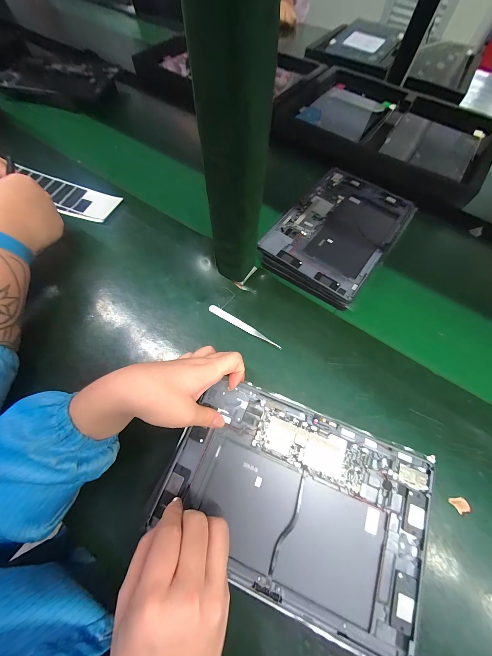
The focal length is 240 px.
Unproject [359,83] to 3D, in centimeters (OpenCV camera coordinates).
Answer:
(30.7, -66.1, 64.5)

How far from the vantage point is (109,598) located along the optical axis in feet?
0.70

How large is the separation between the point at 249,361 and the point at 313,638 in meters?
0.27

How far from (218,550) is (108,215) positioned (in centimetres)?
49.8

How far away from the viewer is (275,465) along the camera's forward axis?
251 mm

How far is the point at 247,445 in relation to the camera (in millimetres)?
257

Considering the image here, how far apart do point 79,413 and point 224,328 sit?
182mm

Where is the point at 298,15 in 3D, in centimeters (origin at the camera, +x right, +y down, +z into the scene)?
(20.2, -119.9, 91.2)

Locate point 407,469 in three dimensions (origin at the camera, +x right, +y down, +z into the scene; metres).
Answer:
(0.168, 0.147, 0.247)

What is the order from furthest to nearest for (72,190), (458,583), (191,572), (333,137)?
(333,137) → (72,190) → (458,583) → (191,572)

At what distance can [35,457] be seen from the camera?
0.19 metres

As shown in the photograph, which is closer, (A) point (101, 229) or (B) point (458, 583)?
(B) point (458, 583)

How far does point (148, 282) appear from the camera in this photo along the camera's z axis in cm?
35.6

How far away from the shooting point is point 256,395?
0.27 meters

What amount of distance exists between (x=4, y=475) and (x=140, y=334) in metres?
0.18

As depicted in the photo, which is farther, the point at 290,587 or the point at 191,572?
the point at 290,587

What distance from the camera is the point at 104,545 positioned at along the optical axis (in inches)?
9.42

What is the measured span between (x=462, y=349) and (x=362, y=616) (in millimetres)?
329

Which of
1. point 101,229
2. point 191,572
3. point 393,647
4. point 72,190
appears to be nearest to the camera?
point 191,572

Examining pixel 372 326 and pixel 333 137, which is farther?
pixel 333 137

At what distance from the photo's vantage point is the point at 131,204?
42.6 centimetres

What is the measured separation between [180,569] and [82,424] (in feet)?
0.43

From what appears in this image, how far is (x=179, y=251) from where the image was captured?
37.1cm
